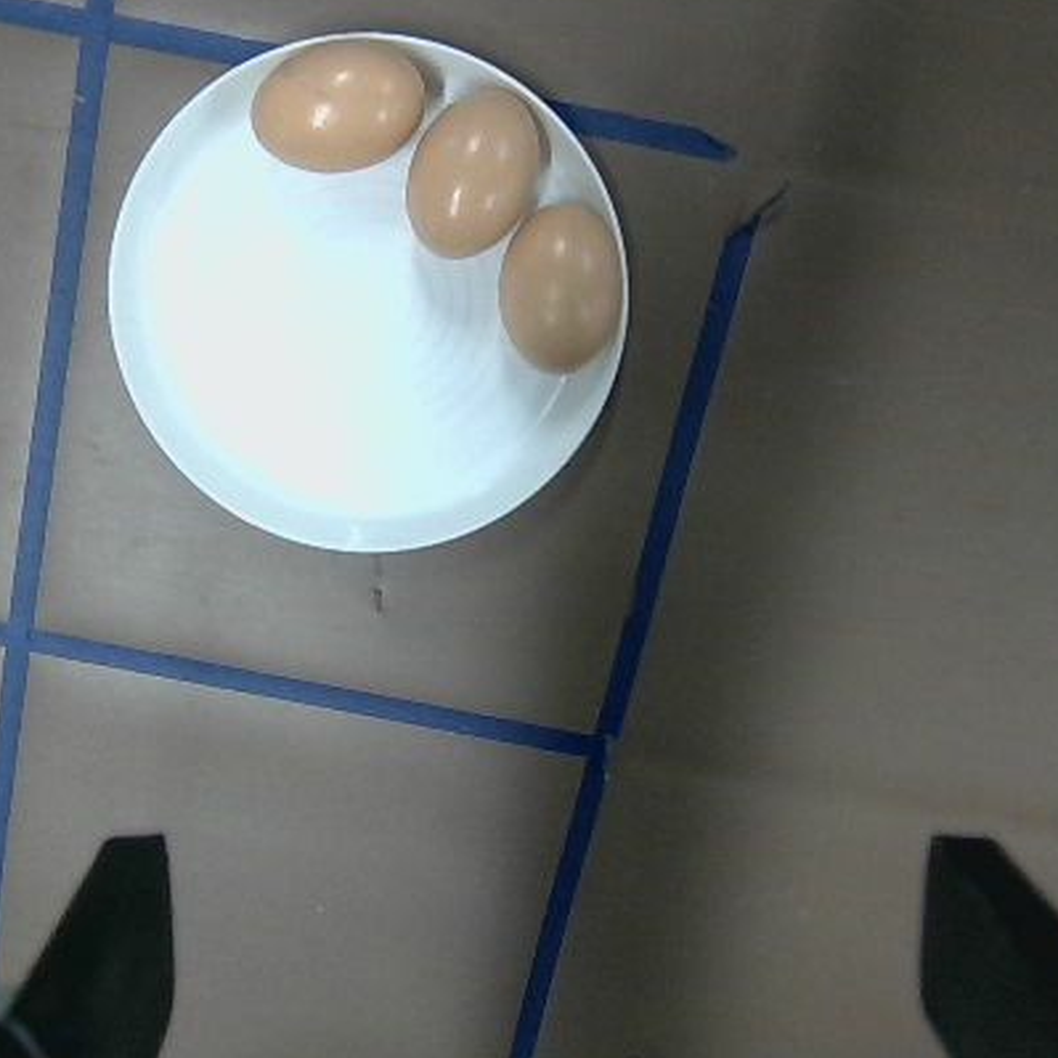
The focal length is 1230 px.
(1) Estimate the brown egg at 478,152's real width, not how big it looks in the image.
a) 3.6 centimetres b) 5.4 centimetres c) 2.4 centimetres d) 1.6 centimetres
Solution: b) 5.4 centimetres
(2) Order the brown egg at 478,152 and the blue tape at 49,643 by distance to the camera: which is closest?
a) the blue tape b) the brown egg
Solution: b) the brown egg
